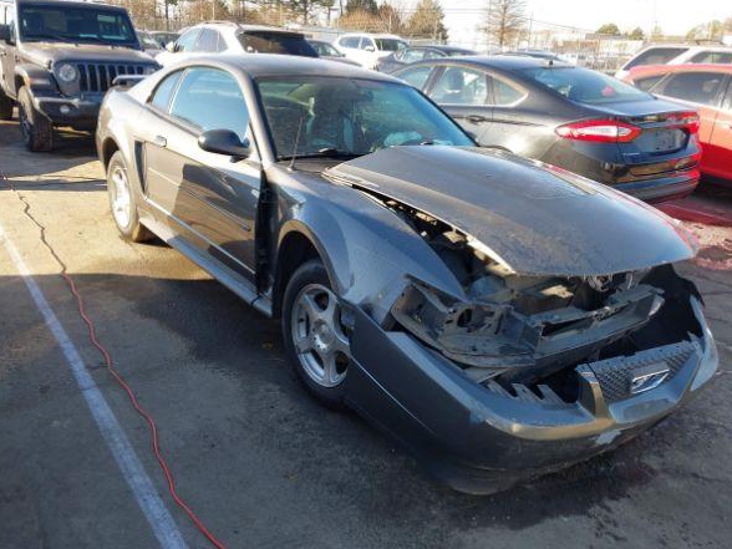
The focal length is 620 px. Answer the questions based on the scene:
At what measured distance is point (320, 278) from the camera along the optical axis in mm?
3042

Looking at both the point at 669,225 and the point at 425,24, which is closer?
the point at 669,225

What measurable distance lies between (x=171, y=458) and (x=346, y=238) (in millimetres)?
1269

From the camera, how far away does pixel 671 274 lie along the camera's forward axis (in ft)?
10.6

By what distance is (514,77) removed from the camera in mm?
6334

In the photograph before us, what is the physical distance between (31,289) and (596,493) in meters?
3.88

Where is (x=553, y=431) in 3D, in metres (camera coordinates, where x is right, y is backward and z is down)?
(0.70, -2.31, 0.59)

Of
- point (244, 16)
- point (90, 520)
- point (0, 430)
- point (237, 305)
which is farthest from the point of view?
point (244, 16)

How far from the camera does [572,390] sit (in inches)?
104

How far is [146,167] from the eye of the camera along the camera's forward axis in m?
4.78

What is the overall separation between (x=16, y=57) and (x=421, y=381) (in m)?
9.12

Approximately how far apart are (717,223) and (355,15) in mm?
48463

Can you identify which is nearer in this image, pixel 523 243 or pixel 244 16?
pixel 523 243

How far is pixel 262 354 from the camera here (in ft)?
12.3

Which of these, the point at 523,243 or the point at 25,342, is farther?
the point at 25,342

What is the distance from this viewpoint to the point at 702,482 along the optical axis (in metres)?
2.86

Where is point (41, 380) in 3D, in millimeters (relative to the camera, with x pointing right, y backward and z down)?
(-1733, -3349, 565)

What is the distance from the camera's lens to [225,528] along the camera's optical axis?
244 cm

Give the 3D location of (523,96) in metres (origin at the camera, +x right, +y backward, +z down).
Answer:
(1.59, -6.20, -1.79)

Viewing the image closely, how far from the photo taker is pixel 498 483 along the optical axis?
8.11 ft

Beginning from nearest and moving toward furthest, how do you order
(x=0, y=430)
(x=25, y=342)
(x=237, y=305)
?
(x=0, y=430) → (x=25, y=342) → (x=237, y=305)

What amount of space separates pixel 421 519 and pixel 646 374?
112 centimetres

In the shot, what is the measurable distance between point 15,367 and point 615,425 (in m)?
3.09
